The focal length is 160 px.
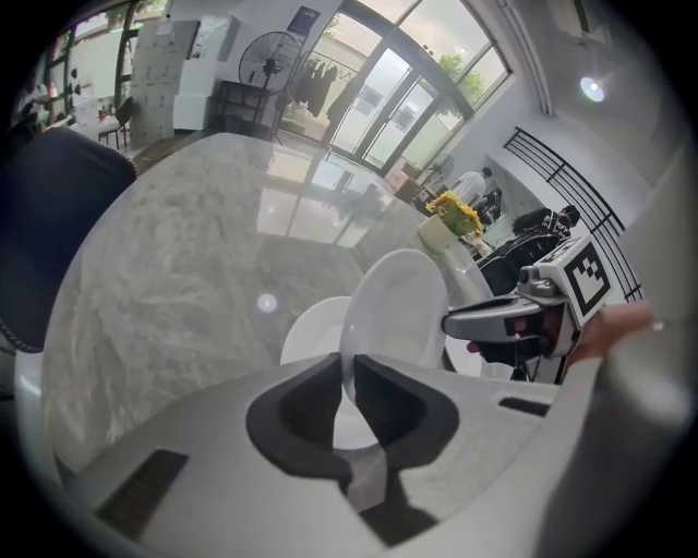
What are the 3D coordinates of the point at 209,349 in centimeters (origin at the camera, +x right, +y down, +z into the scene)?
(-11.0, 6.2, 10.4)

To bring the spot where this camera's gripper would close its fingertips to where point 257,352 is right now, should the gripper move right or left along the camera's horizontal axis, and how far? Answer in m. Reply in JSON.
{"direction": "left", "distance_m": 0.083}

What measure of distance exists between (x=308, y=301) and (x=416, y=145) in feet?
15.05

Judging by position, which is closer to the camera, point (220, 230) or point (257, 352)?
point (257, 352)

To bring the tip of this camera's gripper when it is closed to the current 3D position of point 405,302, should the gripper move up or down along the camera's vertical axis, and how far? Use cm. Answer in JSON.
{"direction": "up", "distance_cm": 2.7}

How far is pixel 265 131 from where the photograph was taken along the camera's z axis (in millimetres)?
1939

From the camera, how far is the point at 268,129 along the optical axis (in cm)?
197.3

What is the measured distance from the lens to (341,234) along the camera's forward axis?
0.879ft

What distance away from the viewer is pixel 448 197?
0.38 m

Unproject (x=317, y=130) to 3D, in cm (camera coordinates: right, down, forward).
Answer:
(-54.5, -286.1, 260.7)

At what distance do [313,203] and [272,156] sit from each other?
0.599ft

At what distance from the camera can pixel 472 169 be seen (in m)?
3.34

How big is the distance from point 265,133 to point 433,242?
3.01 metres

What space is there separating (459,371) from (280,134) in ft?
12.52

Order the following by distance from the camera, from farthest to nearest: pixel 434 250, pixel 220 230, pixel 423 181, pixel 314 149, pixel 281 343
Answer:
pixel 423 181 > pixel 314 149 > pixel 434 250 > pixel 220 230 > pixel 281 343

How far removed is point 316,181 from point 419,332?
1.149 ft

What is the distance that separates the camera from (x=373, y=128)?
108.28 inches

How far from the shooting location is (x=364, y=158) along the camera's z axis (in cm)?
335.2

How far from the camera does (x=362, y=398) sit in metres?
0.10

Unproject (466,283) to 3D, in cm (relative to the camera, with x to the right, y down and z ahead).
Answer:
(39.8, 3.2, 46.8)

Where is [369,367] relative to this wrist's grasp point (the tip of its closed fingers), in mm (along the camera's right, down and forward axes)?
(7, 5, -16)

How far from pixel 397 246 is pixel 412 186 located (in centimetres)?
376.0

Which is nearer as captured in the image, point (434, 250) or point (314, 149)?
point (434, 250)

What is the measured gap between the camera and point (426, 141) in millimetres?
3015

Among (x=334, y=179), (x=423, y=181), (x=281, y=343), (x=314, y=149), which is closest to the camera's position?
(x=281, y=343)

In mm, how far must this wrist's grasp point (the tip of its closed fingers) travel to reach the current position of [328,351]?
49

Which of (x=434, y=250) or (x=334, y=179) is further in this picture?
(x=434, y=250)
